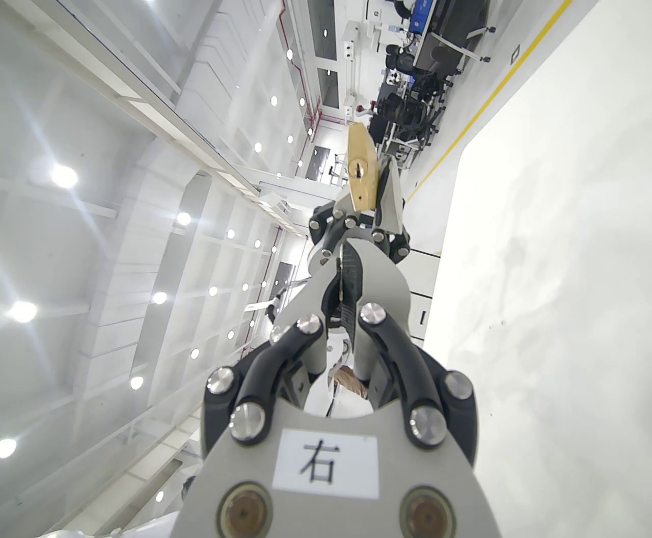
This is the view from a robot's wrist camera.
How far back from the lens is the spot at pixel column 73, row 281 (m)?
3.21 meters.
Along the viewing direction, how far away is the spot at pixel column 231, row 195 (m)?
5.83 meters.
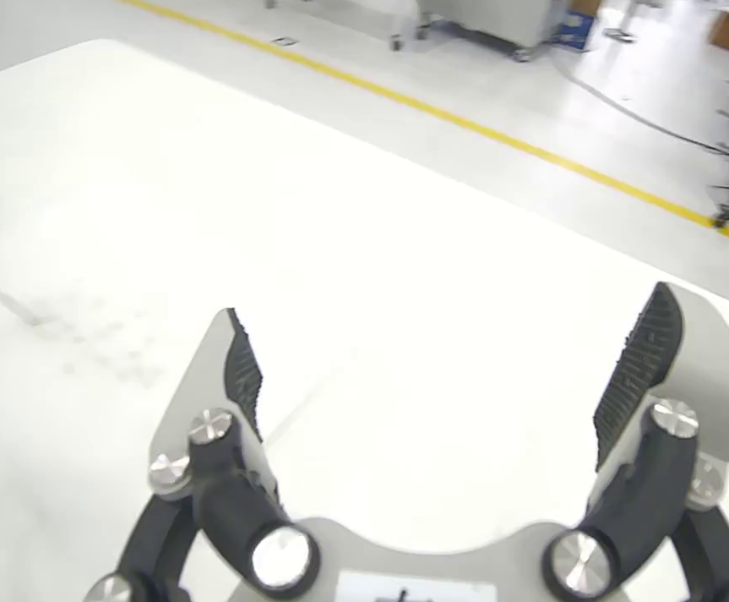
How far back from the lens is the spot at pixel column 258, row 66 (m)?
2.23 meters.
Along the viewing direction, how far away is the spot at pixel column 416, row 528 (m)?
0.24 meters.
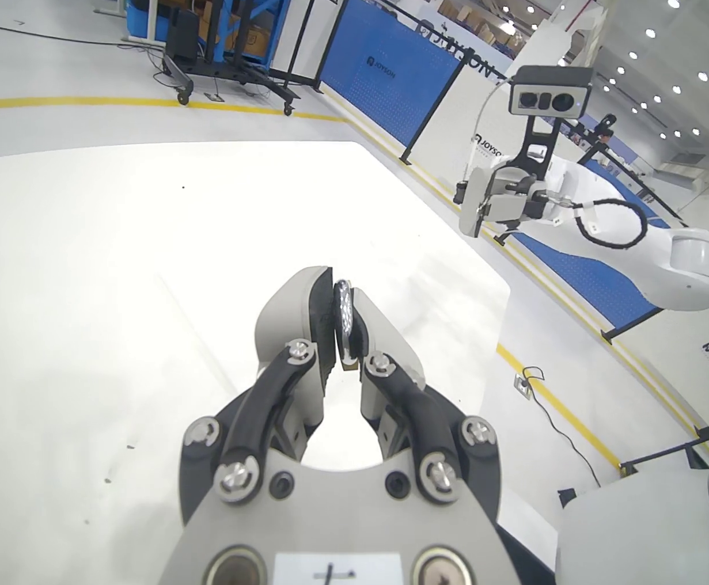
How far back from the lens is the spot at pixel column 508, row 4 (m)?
4.58 meters.
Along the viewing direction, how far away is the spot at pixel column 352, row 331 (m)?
0.11 meters.
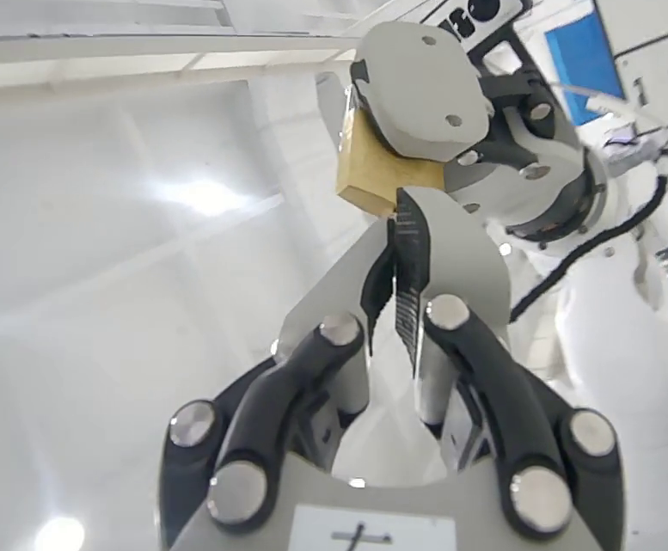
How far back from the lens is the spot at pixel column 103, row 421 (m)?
2.68 meters.
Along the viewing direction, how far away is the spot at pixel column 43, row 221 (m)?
2.69 meters.
